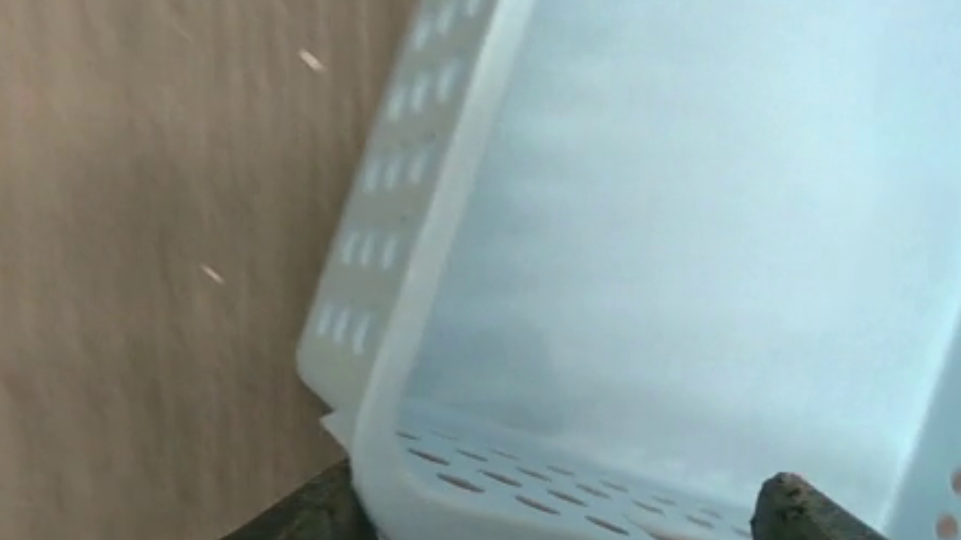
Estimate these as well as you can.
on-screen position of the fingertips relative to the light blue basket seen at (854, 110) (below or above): Below.
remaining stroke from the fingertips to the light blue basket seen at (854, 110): 14.8 cm.
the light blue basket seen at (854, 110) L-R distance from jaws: Right 8.1 cm.
